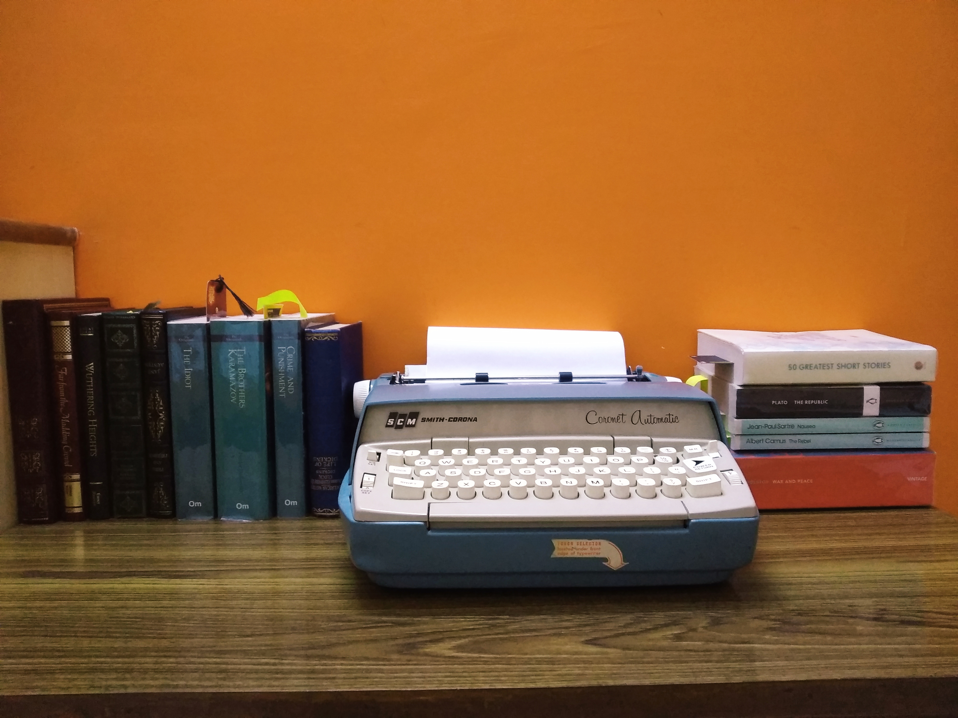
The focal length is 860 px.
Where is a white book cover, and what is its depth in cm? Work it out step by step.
Position in the image: (815, 356)
Edge pixels: (698, 352), (936, 362)
Size in the image = sqrt((936 - 698)^2 + (362 - 352)^2) = 238 px
Physical size: about 24.9 cm
Depth = focal length * physical size / size in the image = 860 * 24.9 / 238 = 90.0 cm
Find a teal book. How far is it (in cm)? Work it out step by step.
Position in the image: (242, 417)
Edge pixels: (239, 318), (246, 519)
Size in the image = sqrt((246 - 239)^2 + (519 - 318)^2) = 201 px
Physical size: about 21.0 cm
Depth = focal length * physical size / size in the image = 860 * 21.0 / 201 = 89.9 cm
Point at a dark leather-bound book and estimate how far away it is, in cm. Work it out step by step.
Position in the image: (66, 413)
Edge pixels: (59, 309), (74, 520)
Size in the image = sqrt((74 - 59)^2 + (520 - 309)^2) = 212 px
Physical size: about 22.1 cm
Depth = focal length * physical size / size in the image = 860 * 22.1 / 212 = 89.7 cm
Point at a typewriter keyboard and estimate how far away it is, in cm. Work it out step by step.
Position in the image: (548, 482)
Edge pixels: (353, 482), (744, 482)
Size in the image = 744 - 353 = 391 px
Physical size: about 33.5 cm
Depth = focal length * physical size / size in the image = 860 * 33.5 / 391 = 73.7 cm
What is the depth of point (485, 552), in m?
0.705
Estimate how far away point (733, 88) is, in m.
1.016
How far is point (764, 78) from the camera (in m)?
1.015
